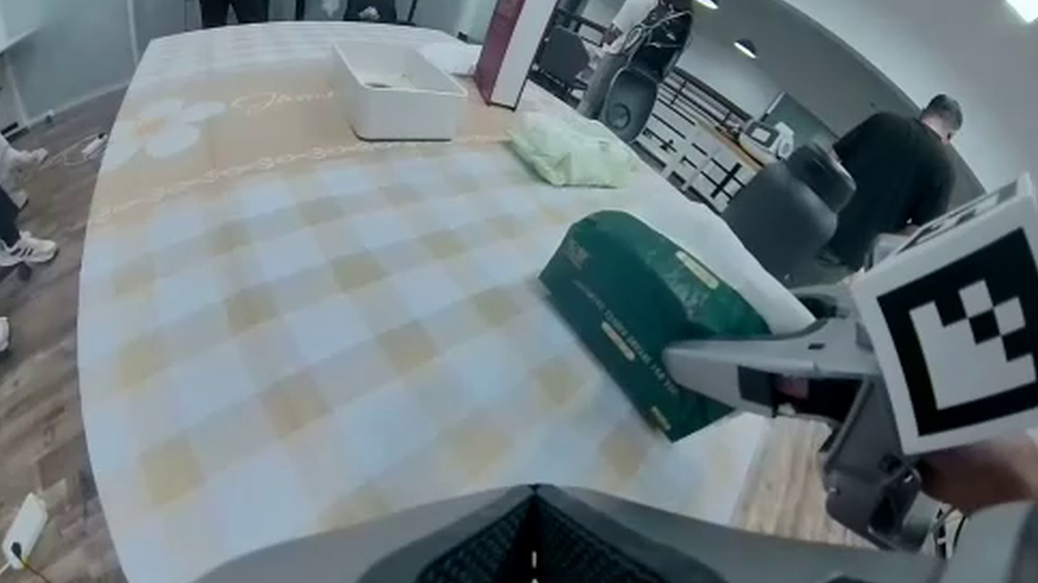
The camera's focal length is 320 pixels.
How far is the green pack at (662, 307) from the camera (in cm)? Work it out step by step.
Physical size ~ 9.6 cm
Edges: (603, 367), (705, 265)
Apparent size = sqrt((705 - 603)**2 + (367 - 265)**2) = 144 px
Depth = focal length * physical size / apparent size = 320 * 9.6 / 144 = 21.3 cm
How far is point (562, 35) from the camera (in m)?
2.260
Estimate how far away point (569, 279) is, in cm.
23.0
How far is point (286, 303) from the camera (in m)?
0.173
